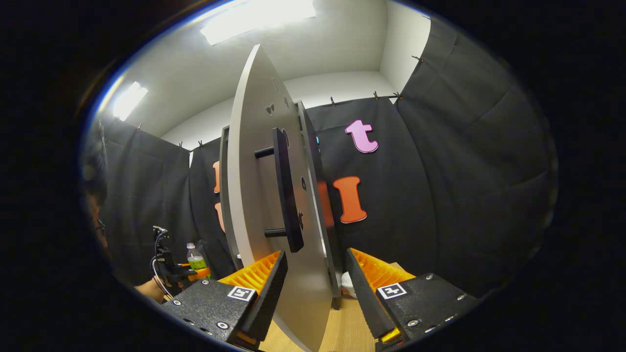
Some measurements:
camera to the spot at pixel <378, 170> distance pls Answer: 72.3 cm
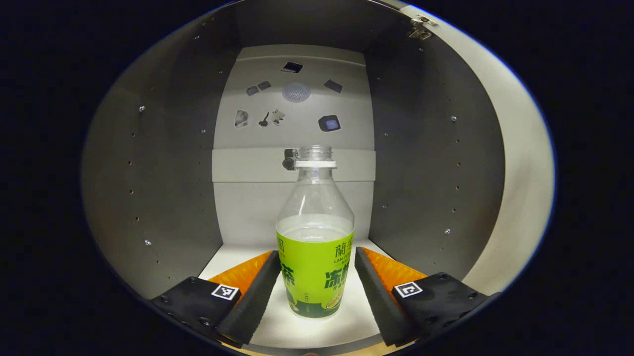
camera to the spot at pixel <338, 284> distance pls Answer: 9.9 cm
